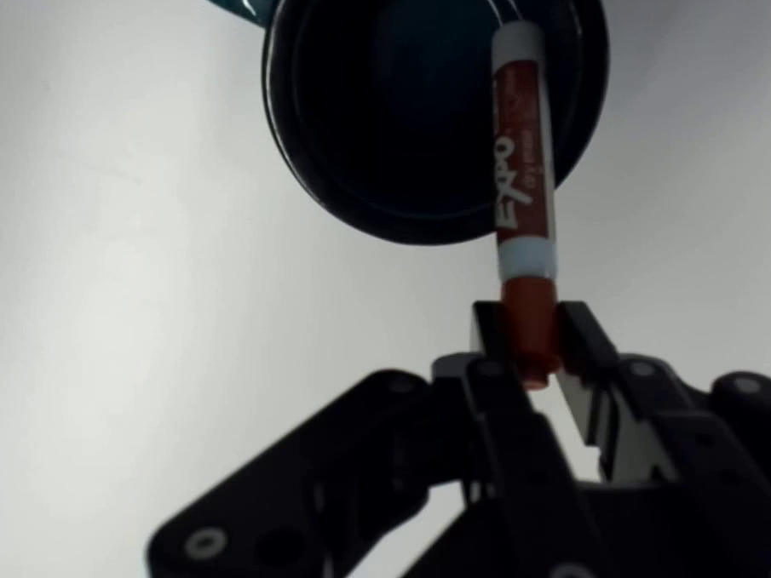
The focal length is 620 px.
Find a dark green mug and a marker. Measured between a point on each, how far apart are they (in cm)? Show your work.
Dark green mug: pixel (376, 70), depth ≈ 23.9 cm
Marker: pixel (520, 129), depth ≈ 18.7 cm
Gap across the image ≈ 5.8 cm
Depth gap = 23.9 - 18.7 = 5.2 cm
Total distance = √(gap across the image² + depth gap²) = √(5.8² + 5.2²) = 7.8 cm
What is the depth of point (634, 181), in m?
0.30
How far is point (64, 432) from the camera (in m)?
0.32
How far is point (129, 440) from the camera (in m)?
0.33
